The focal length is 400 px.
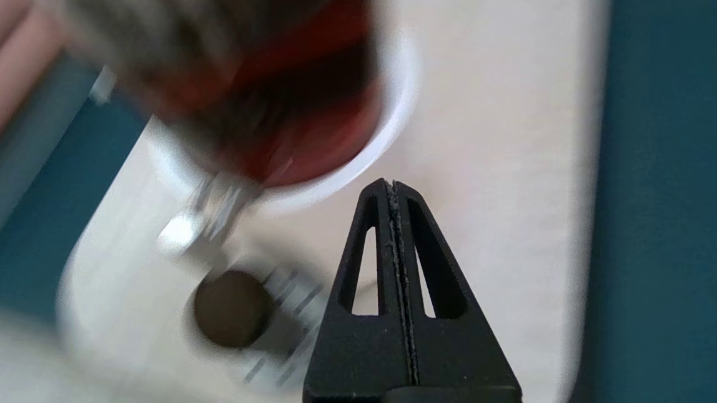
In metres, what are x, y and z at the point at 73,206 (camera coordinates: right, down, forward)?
(-0.738, 0.014, 1.017)

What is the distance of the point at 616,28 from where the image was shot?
1.928 ft

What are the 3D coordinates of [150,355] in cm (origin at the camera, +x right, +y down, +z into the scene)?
(-25.5, 18.8, 47.9)

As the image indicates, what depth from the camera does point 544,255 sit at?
18.14 inches

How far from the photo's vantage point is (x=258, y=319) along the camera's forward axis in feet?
1.01

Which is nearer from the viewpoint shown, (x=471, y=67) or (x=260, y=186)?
(x=260, y=186)

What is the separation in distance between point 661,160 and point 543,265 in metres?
0.21

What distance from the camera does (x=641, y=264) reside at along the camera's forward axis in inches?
17.89

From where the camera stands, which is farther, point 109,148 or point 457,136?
point 109,148

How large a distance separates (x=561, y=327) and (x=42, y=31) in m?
1.29

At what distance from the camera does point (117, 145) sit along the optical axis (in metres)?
1.08

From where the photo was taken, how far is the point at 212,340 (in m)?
0.31

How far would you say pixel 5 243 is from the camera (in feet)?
3.32

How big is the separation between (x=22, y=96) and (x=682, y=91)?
1332mm

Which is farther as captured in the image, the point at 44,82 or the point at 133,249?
the point at 44,82

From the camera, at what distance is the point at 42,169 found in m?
1.09

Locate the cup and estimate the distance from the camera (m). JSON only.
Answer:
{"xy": [232, 309], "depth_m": 0.313}

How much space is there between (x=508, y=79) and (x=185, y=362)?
562 mm

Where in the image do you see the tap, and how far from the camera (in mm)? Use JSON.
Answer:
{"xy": [200, 219], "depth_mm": 259}
